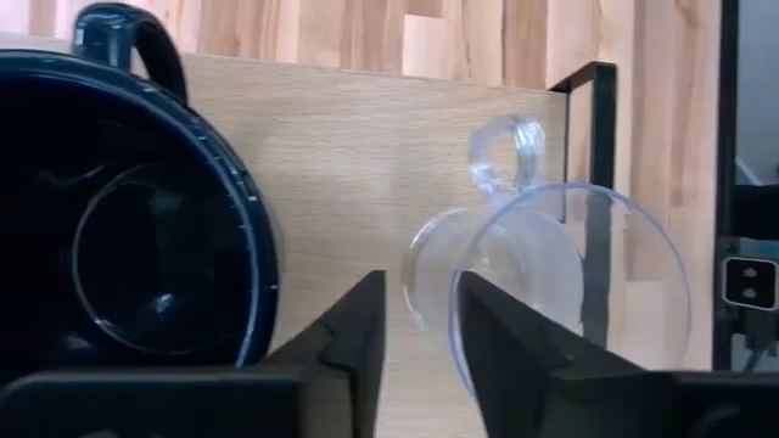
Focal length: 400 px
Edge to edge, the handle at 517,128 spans 3.6 cm.
